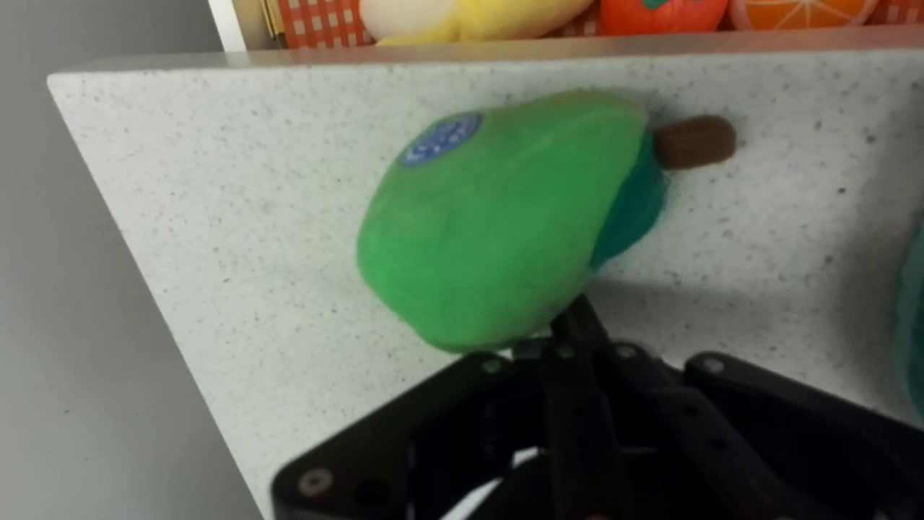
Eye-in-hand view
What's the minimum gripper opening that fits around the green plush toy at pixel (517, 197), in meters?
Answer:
0.055 meters
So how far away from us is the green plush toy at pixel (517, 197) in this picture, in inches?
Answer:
5.0 inches
